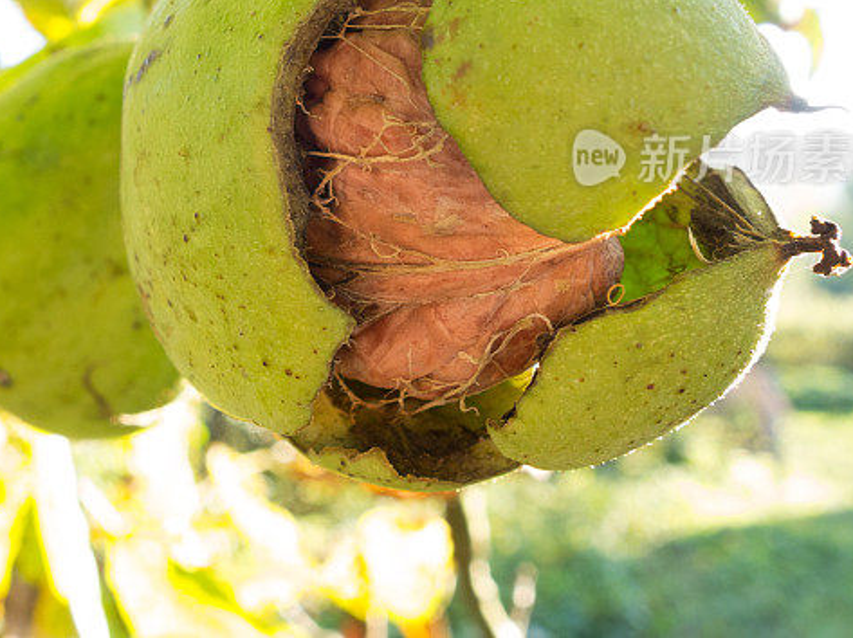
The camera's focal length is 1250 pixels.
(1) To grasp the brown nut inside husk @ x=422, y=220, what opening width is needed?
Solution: about 0.030 meters
